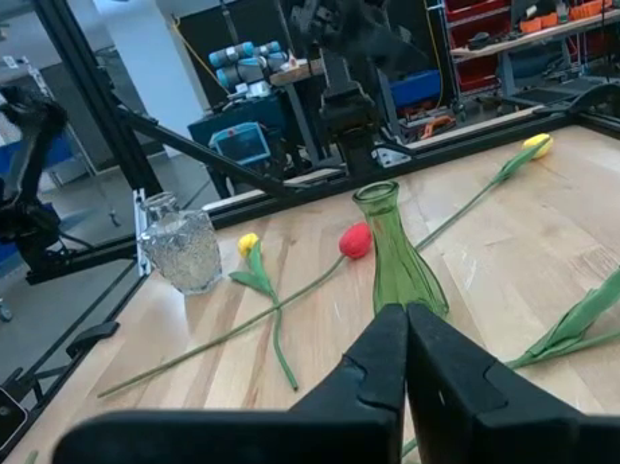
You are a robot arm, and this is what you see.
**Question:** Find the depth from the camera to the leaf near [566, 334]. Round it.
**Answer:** 30cm

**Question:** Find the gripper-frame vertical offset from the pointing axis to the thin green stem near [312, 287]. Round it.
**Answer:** 16cm down

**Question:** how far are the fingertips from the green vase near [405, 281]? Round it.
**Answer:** 23cm

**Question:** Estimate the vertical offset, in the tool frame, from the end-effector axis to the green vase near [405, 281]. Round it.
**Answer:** 9cm down

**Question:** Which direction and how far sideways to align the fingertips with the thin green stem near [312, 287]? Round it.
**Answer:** 7cm to the left

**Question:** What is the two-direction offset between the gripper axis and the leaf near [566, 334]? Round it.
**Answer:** 13cm to the right / 11cm down

